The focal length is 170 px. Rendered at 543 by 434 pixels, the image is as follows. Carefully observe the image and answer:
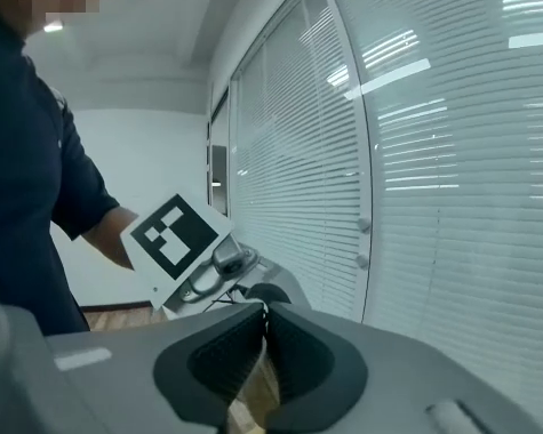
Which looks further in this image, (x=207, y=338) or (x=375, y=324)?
(x=375, y=324)

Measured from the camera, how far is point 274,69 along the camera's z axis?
75.0cm

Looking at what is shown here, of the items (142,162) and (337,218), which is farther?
(142,162)

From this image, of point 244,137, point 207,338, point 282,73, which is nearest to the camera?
point 207,338

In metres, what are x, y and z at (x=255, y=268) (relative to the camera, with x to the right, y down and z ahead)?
(-0.017, 0.055, 0.176)

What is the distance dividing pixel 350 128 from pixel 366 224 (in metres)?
0.279

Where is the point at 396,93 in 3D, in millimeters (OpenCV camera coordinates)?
(309, -305, 318)

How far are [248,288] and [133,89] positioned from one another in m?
2.802

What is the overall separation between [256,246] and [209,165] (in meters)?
1.571

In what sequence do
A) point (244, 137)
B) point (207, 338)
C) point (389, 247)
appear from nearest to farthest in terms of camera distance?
point (207, 338) → point (389, 247) → point (244, 137)

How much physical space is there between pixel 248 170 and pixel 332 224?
0.702m

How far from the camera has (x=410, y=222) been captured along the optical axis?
13.09 inches

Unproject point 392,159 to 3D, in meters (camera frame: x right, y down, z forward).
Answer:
(0.294, -0.139, 0.359)

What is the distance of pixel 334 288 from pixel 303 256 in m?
0.173

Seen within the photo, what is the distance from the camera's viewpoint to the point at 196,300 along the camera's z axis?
6.07 inches

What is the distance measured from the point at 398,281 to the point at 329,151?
424 mm

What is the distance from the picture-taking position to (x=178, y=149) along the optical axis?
194.1 cm

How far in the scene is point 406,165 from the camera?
0.332 m

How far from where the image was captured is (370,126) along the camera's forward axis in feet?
1.293

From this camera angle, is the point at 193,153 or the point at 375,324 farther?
the point at 193,153

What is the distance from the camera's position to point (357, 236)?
45.5 centimetres

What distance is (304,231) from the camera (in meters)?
0.646

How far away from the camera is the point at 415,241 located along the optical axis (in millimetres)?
323
